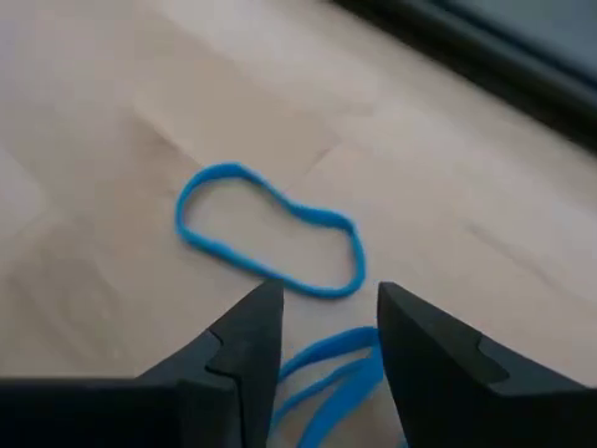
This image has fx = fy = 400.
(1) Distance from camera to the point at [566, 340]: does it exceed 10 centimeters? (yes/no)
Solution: yes
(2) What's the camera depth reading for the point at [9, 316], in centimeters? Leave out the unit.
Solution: 12.8
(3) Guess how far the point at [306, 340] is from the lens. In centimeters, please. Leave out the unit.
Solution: 12.6
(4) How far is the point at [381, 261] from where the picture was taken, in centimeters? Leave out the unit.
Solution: 13.9
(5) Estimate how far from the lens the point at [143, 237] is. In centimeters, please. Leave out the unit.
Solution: 14.2
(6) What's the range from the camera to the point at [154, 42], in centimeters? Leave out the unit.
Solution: 18.7
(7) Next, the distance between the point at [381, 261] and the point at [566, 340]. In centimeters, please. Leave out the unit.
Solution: 6.3
